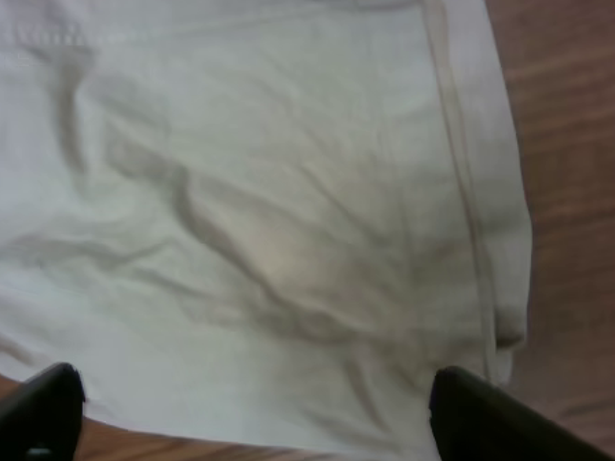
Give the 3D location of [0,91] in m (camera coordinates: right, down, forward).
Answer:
(-0.207, -0.094, 0.276)

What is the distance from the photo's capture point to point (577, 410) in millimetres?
238

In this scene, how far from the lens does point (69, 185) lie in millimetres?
277

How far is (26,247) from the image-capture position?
0.961 feet

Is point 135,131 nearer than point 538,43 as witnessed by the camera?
No

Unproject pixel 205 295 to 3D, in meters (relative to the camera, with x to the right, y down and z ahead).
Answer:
(-0.063, 0.040, 0.270)

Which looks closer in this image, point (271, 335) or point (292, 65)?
point (292, 65)

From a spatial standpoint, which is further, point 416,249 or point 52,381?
point 416,249

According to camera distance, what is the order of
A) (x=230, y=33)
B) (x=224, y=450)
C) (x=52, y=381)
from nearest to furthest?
(x=52, y=381), (x=230, y=33), (x=224, y=450)

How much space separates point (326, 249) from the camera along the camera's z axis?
0.821 feet

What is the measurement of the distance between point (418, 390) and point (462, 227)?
0.304 feet

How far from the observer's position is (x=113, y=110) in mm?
262

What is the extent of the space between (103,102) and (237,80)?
3.49 inches

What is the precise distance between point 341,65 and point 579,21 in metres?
0.10

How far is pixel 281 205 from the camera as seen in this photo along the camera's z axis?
251 millimetres

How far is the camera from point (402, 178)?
0.774 ft

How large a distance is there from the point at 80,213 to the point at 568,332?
287 mm

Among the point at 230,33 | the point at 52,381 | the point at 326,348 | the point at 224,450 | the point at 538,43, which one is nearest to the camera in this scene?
the point at 52,381

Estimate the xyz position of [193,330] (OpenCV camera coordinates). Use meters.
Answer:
(-0.073, 0.063, 0.277)

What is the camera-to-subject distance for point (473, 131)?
225 mm

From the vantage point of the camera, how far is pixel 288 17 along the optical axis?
233 millimetres

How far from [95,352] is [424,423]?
21.6 cm

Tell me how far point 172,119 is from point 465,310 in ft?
0.63
